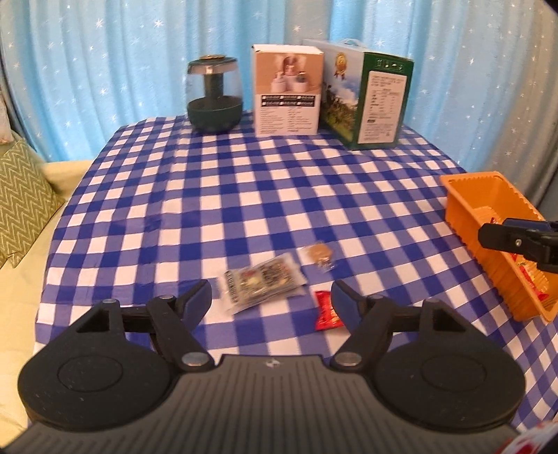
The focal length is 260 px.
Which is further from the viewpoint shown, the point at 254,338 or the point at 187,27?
the point at 187,27

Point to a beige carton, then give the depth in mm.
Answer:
[288, 93], 468 mm

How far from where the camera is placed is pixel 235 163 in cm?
43.8

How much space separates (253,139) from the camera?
0.509 metres

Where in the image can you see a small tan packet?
(318, 256)

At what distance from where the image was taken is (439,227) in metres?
0.340

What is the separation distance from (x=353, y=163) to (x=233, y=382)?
1.482ft

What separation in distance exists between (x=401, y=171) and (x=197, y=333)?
42.4 centimetres

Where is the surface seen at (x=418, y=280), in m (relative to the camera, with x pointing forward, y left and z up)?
(0.274, -0.178, -0.072)

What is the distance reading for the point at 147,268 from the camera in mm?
276

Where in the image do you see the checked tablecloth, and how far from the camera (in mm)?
[244, 196], 372 mm

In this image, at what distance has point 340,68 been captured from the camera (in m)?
0.435

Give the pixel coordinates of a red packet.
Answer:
(326,312)

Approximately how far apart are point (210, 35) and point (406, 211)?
0.691 metres

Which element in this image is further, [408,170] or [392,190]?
[408,170]

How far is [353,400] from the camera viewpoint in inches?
1.76

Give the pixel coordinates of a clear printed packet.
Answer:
[263,281]

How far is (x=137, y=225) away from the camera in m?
0.324

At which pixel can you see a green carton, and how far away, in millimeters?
[366,97], 415 millimeters

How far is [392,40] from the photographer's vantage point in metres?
0.561

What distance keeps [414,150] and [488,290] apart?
368 mm

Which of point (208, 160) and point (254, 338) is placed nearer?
point (254, 338)

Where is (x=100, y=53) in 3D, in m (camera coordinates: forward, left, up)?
(0.598, 0.581, 0.567)
